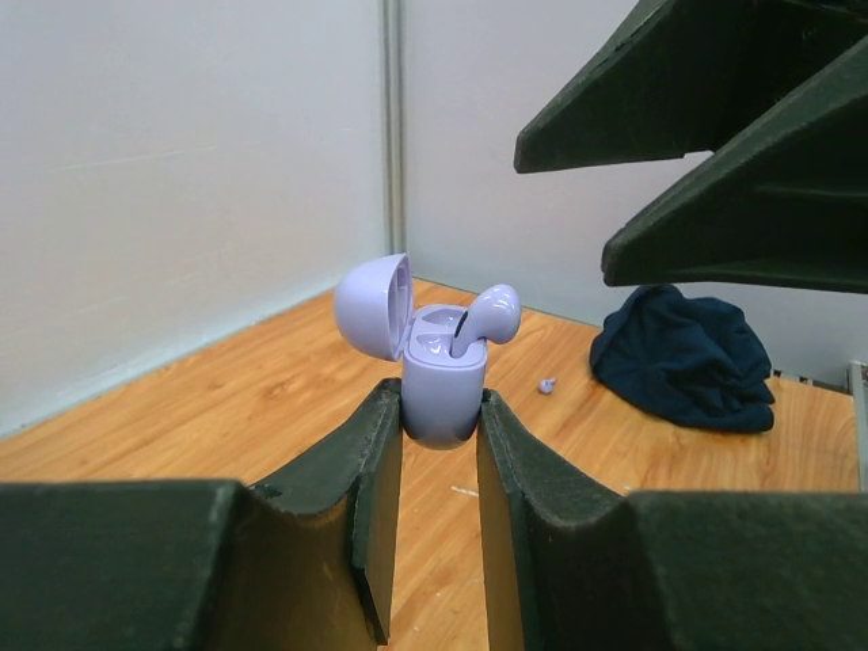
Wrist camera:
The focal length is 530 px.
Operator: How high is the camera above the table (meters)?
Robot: roughly 0.337 m
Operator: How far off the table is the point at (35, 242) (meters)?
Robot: roughly 0.169 m
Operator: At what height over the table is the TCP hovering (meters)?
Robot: roughly 0.253 m
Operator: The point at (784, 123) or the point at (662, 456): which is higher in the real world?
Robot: the point at (784, 123)
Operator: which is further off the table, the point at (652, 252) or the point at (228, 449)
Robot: the point at (652, 252)
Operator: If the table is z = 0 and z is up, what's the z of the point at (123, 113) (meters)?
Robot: roughly 0.282 m
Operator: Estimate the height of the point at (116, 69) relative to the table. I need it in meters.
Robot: roughly 0.325 m
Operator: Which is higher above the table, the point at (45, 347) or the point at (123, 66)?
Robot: the point at (123, 66)
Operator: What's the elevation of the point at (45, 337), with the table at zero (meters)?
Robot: roughly 0.070 m
